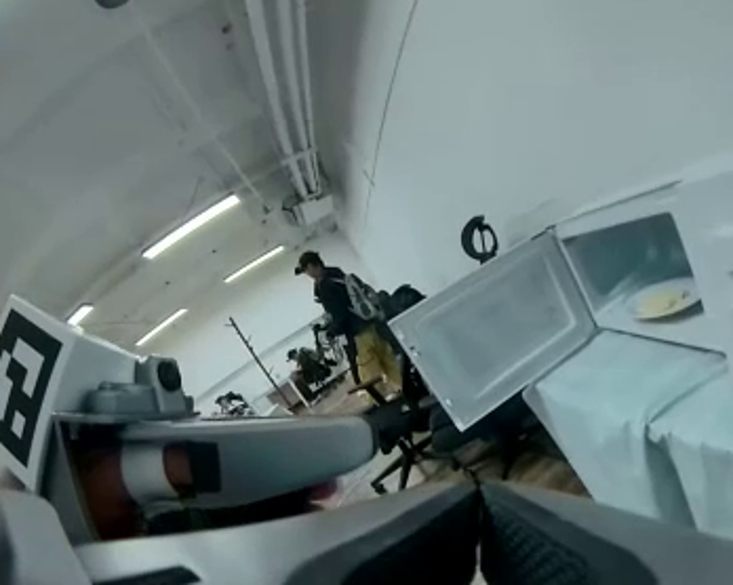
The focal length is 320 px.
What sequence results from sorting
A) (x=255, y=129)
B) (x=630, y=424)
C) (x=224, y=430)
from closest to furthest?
(x=224, y=430), (x=630, y=424), (x=255, y=129)

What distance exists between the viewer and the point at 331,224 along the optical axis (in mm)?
5277

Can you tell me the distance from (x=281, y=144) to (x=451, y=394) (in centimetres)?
282.1

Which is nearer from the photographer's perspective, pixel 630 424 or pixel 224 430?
pixel 224 430

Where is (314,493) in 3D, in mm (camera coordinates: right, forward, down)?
(-28, 132, 87)

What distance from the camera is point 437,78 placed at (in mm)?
1287

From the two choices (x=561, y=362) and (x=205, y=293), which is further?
(x=205, y=293)

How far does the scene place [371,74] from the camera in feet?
6.013

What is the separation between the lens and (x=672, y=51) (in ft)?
1.259

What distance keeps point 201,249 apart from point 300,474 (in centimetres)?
550.5

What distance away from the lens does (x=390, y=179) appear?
2.407 metres

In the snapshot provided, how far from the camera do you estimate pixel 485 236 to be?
1.297m

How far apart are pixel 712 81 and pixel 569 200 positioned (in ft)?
1.985

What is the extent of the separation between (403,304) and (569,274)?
4.475ft

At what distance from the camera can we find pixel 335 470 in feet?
0.410

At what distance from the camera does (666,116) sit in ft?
1.558

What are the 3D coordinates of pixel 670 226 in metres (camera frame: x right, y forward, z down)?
(0.623, 0.464, -0.163)

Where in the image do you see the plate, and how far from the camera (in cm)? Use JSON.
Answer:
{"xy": [664, 299], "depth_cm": 35.4}
